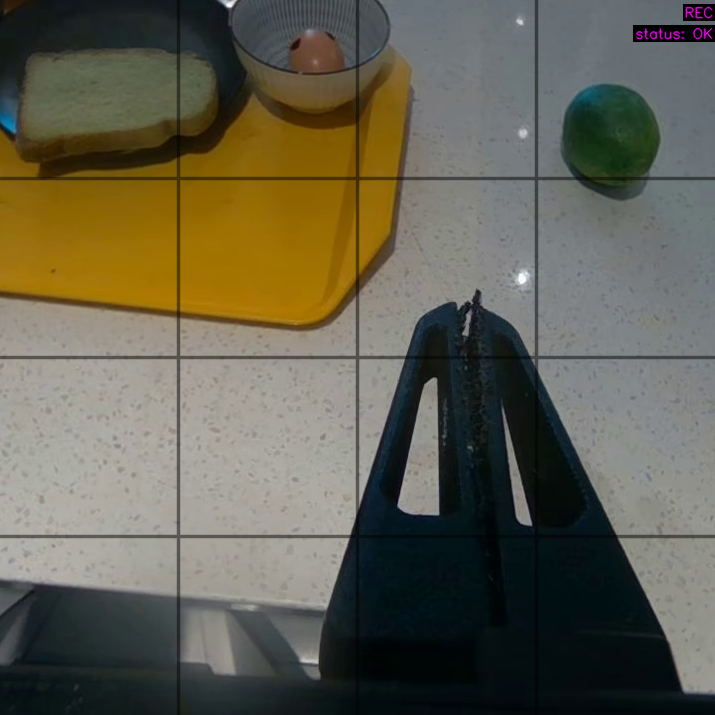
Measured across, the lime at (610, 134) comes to 0.071 m.
